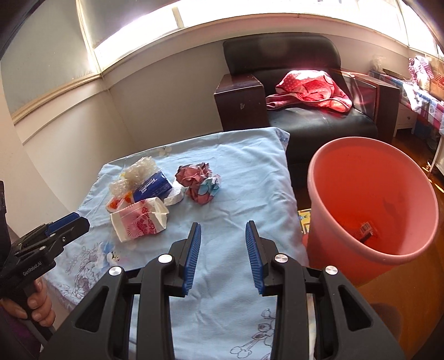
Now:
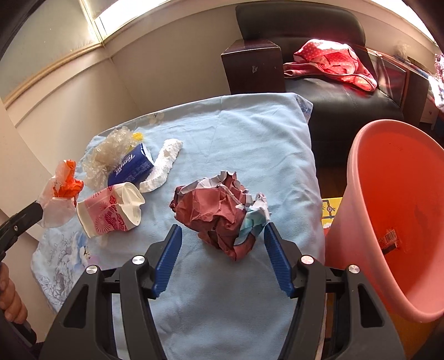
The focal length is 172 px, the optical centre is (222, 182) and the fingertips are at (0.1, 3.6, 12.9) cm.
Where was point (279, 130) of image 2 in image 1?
[263, 156]
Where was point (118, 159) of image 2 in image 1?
[142, 182]
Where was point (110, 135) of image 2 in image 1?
[136, 162]
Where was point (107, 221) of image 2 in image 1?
[138, 228]
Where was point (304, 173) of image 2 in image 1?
[280, 183]
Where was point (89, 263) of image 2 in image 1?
[115, 265]
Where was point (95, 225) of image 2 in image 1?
[127, 231]
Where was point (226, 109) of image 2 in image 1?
[223, 143]
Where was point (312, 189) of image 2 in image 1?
[287, 192]
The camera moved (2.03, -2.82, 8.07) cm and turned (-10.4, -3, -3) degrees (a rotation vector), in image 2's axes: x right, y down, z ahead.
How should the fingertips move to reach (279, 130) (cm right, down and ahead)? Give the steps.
Same point in image 1: (263, 156)
Lens distortion: small
Without the rotation = (263, 156) rotated by (10.4, 3, 3) degrees = (277, 125)
Parallax in y = 125 - 130 = -5 px, too small to triangulate
Estimated depth ≈ 20.0 cm
Right of the camera ≈ 7.1 cm
Down from the camera ≈ -6.6 cm
Offset = (right, down, depth) - fingertips = (7.1, -6.6, 20.0) - (0.1, 3.6, 12.9) = (7.0, -10.2, 7.1) cm
Between the fingers? no
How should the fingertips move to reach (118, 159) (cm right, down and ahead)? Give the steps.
Same point in image 1: (142, 182)
Lens distortion: too large to triangulate
Estimated depth ≈ 21.2 cm
Right of the camera ≈ -15.0 cm
Down from the camera ≈ -3.3 cm
Offset = (right, down, depth) - fingertips = (-15.0, -3.3, 21.2) - (0.1, 3.6, 12.9) = (-15.1, -6.9, 8.3) cm
Between the fingers? no
